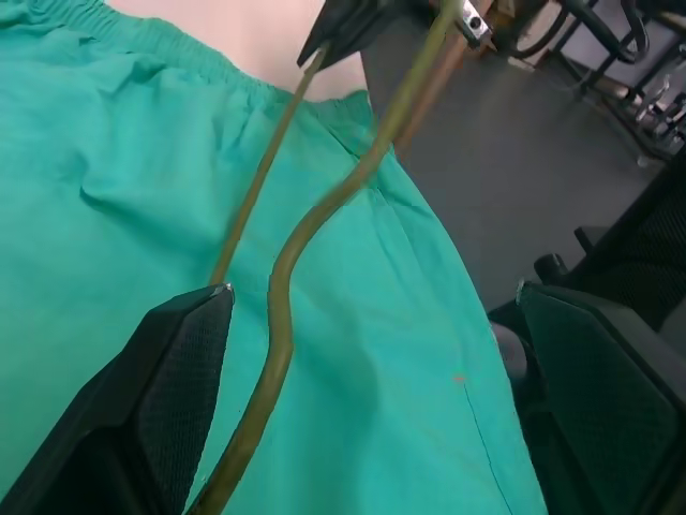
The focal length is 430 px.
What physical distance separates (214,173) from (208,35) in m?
0.14

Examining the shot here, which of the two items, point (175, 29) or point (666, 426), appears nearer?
point (666, 426)

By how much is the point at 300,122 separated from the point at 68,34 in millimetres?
131

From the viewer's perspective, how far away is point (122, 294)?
0.495 feet

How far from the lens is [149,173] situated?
17.8 cm

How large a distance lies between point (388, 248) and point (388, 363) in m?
0.08

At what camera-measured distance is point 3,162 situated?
0.16 m

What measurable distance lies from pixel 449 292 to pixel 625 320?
16.1 centimetres

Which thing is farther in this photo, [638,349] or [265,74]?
[265,74]

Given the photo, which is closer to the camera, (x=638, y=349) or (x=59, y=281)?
(x=638, y=349)

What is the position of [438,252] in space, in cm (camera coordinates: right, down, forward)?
(5.5, -0.4, 24.6)

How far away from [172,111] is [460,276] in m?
0.18

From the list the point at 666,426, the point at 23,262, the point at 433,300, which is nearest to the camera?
the point at 666,426

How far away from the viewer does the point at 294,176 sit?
230mm

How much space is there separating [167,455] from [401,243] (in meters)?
0.19

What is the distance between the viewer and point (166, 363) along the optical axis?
0.219 ft

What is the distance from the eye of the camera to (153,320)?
76 millimetres

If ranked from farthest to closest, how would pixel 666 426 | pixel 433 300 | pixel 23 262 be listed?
pixel 433 300
pixel 23 262
pixel 666 426

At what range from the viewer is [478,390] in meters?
0.20

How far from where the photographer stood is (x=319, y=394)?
0.16 meters

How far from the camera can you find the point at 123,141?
7.47 inches

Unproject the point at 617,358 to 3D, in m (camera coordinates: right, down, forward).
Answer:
(0.045, 0.016, 0.069)

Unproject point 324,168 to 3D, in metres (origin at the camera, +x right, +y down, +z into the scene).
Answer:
(-0.011, -0.052, 0.246)
